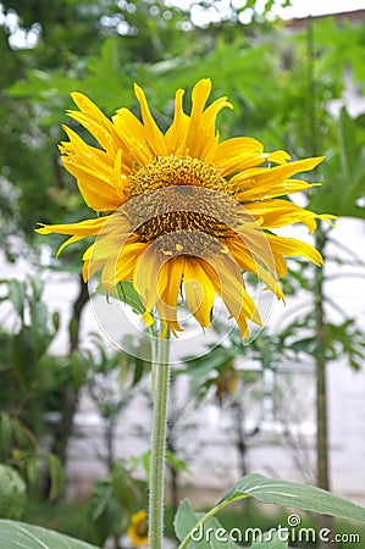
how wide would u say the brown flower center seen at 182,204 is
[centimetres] About 7.8 centimetres.
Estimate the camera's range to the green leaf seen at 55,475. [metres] About 1.644 metres.
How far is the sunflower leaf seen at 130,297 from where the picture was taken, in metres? About 0.743 metres.
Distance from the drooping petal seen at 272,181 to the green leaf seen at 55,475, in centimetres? About 99.7 centimetres.
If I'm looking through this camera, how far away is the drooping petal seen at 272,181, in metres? About 0.761 metres.
